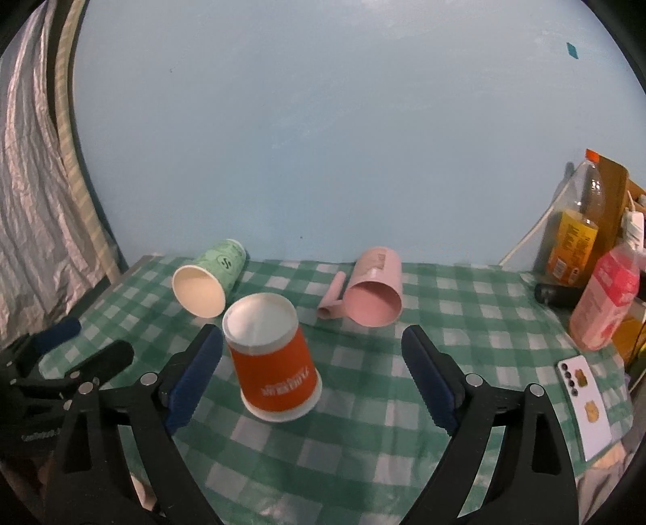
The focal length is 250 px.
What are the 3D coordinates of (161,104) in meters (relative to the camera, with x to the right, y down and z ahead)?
(-0.284, -0.294, 0.332)

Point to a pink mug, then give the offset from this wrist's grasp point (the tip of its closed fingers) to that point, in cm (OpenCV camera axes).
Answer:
(374, 291), offset (8.3, 0.4, 21.1)

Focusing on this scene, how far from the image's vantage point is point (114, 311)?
34.3cm

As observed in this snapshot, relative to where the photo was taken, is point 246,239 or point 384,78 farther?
point 246,239

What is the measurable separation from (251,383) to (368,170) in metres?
0.32

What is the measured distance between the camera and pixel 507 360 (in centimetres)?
22.4

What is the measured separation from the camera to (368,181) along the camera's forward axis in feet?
1.18

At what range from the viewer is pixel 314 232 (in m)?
0.42

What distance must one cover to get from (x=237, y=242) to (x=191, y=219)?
0.419ft

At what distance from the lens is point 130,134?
0.37 metres

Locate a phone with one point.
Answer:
(584, 404)

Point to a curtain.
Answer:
(36, 202)

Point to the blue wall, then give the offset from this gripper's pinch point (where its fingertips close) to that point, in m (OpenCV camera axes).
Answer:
(323, 141), offset (0.013, -0.214, 0.210)

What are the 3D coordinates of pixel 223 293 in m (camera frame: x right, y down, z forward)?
(-0.120, 0.041, 0.316)

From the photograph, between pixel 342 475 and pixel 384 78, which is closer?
pixel 342 475

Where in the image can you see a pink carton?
(606, 299)

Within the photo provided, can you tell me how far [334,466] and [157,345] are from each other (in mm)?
274

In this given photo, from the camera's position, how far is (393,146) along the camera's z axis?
0.32m

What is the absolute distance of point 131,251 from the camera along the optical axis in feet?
1.79

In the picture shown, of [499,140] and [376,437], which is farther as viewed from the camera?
[499,140]

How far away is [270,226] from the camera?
1.415 feet

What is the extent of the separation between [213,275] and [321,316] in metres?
0.15
